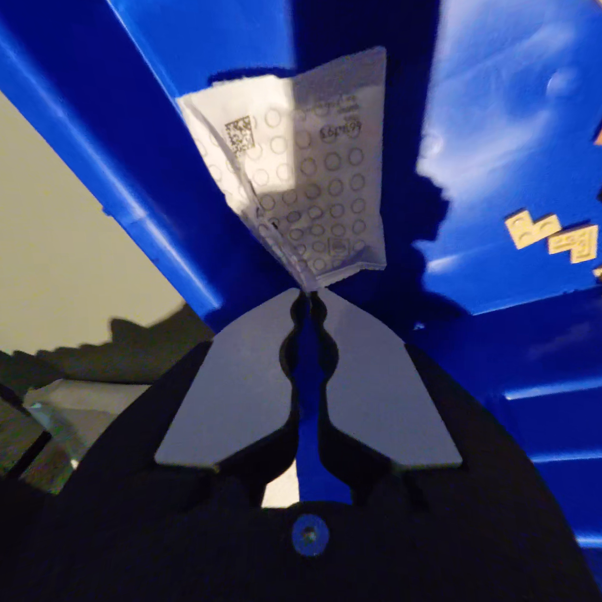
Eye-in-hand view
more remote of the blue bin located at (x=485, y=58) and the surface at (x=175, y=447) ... The blue bin located at (x=485, y=58).
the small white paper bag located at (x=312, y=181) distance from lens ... 12.6 cm.
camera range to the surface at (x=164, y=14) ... 11.7 cm.
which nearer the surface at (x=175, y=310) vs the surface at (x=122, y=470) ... The surface at (x=122, y=470).
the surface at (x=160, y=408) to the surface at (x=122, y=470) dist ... 1.5 cm.
